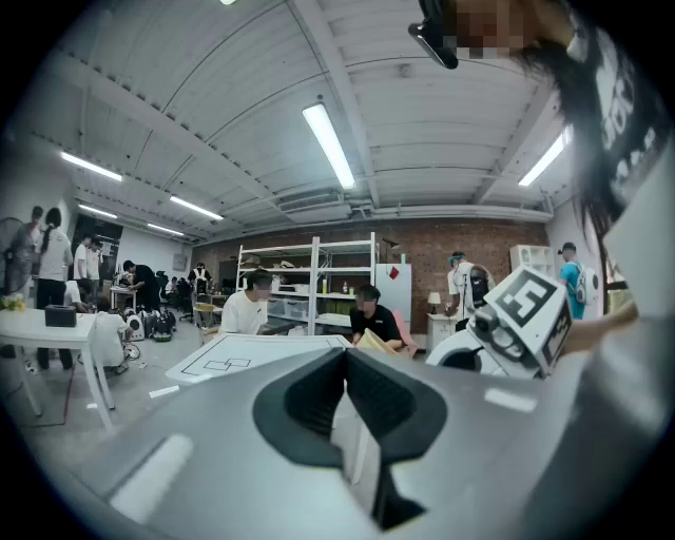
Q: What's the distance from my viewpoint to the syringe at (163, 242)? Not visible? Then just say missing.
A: missing
Q: If I drew a straight line from the white table at (237, 354) to pixel (320, 152), how long would it be? Not visible? Then just say missing.
A: The real-world distance between the white table at (237, 354) and pixel (320, 152) is approximately 2.48 meters.
